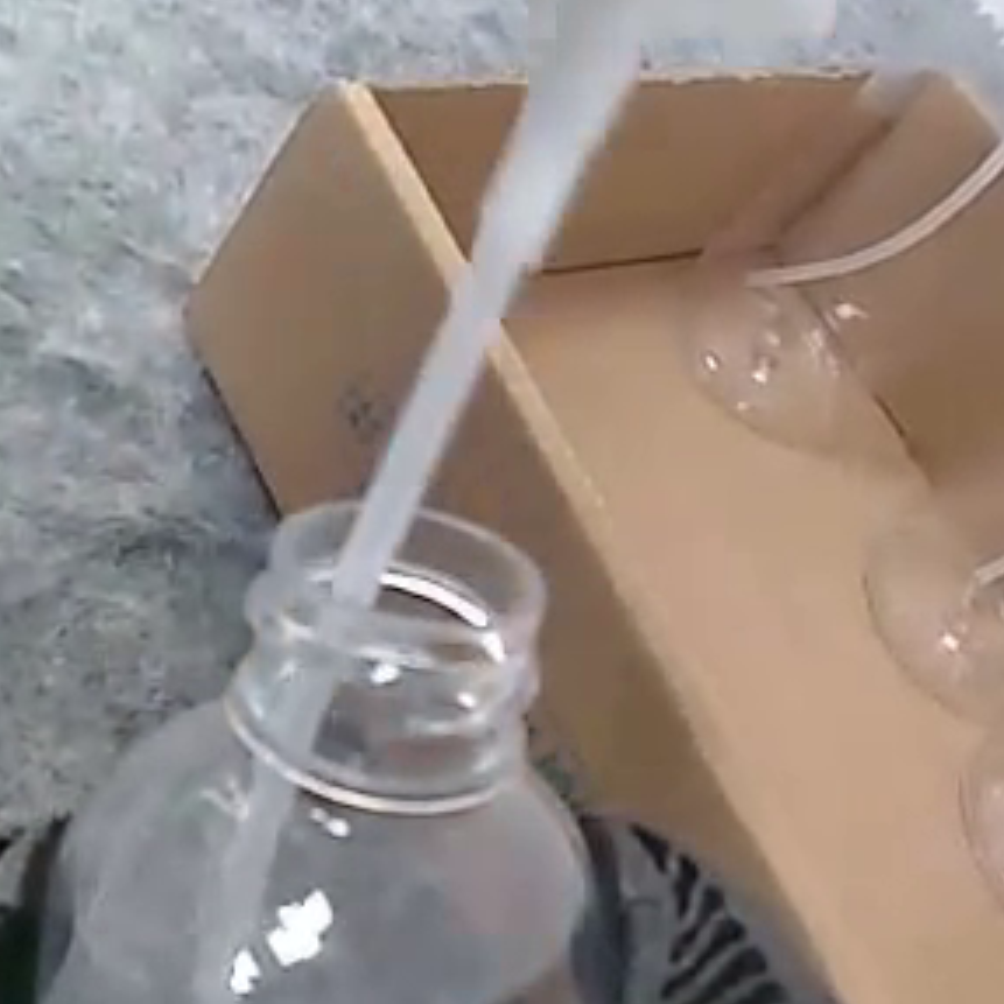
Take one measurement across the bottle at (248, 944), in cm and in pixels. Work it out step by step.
Physical size ≈ 3.9 cm
Endpoints: (47, 944), (575, 944)
Size in the image = 575 - 47 = 528 px
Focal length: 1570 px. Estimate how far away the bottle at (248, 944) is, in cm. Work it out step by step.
Distance from the camera = focal length × physical size / size in the image = 1570 × 3.9 / 528 = 11.6 cm
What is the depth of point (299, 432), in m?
0.23
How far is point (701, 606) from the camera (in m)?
0.27
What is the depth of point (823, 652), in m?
0.28
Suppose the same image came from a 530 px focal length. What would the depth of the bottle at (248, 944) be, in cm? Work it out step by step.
Distance from the camera = focal length × physical size / size in the image = 530 × 3.9 / 528 = 3.9 cm
